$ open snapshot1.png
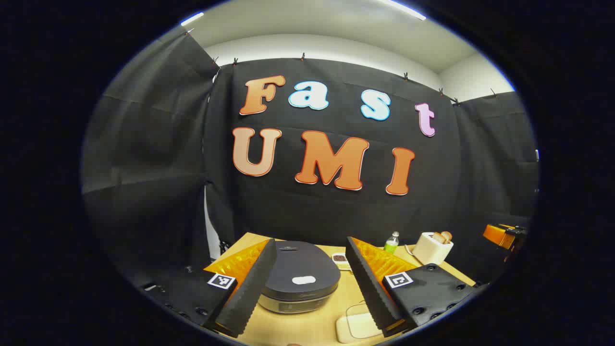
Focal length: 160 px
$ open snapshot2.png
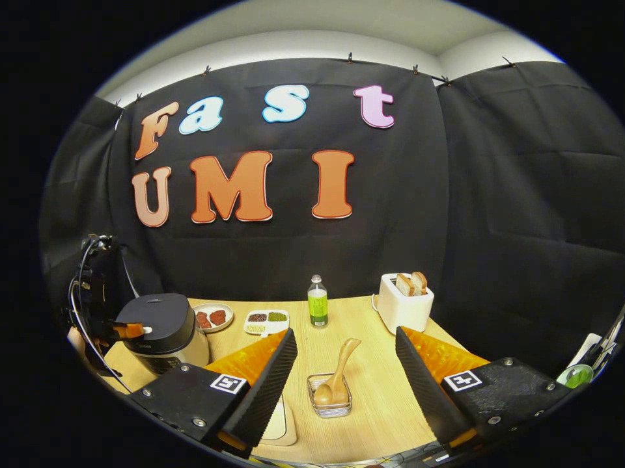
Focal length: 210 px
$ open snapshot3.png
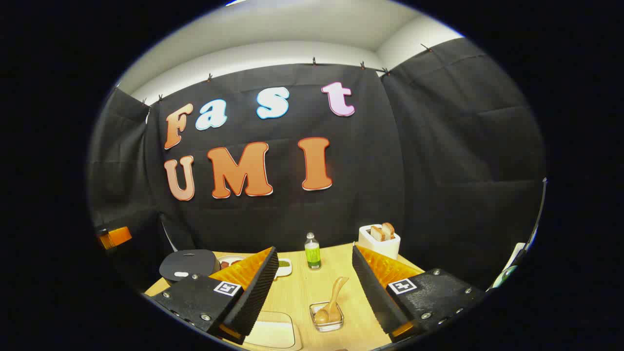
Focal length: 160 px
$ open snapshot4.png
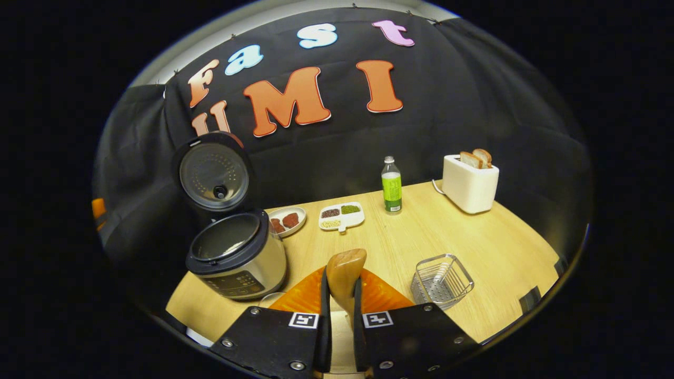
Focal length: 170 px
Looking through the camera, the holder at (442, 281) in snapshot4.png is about 25cm away.
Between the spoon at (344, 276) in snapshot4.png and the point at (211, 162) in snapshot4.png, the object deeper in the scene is the point at (211, 162) in snapshot4.png.
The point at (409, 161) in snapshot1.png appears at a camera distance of 74cm.
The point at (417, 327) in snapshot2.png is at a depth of 51cm.
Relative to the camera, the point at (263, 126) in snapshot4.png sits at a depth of 68cm.
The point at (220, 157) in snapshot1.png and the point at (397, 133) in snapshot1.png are 111cm apart.
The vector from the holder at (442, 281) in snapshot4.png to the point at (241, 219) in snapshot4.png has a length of 53cm.
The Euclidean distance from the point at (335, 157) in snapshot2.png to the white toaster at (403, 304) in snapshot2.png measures 67cm.
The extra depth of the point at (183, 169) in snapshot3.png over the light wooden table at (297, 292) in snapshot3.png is 35cm.
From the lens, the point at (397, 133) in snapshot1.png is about 74cm away.
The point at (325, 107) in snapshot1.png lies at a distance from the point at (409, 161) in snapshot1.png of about 59cm.
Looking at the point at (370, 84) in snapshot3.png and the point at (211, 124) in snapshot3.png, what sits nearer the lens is the point at (211, 124) in snapshot3.png.
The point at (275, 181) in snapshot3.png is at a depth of 83cm.
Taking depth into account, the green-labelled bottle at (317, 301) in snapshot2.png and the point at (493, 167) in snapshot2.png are 94cm apart.
